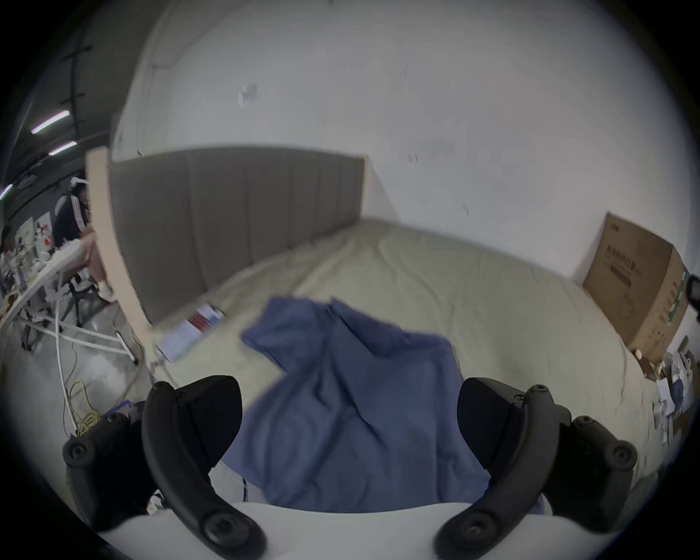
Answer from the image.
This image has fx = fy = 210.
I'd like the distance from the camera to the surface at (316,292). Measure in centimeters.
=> About 47.1 centimetres
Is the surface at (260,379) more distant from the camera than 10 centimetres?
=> Yes
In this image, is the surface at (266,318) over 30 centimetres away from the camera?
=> Yes
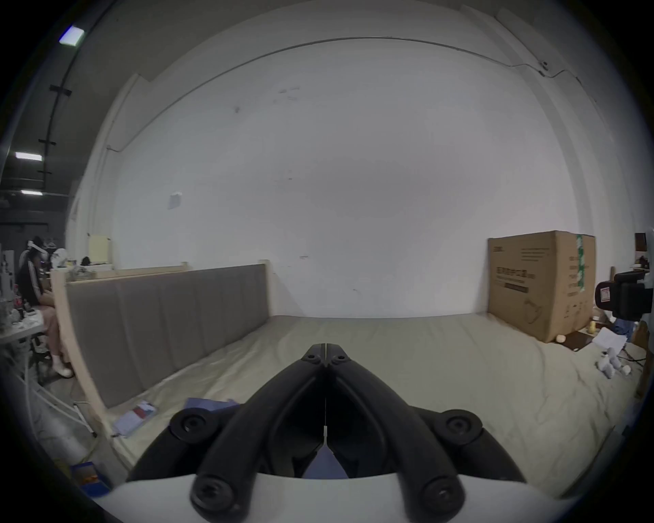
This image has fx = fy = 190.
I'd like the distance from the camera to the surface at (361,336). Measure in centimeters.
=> About 89.7 centimetres
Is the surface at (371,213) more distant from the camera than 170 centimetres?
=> No
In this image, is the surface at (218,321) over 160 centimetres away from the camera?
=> No
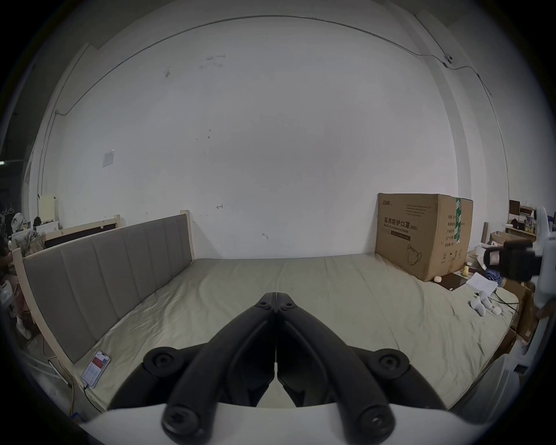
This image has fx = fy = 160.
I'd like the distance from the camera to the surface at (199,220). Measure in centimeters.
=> About 119.0 centimetres
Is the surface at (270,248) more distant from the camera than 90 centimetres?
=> Yes
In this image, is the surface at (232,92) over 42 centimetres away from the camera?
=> Yes
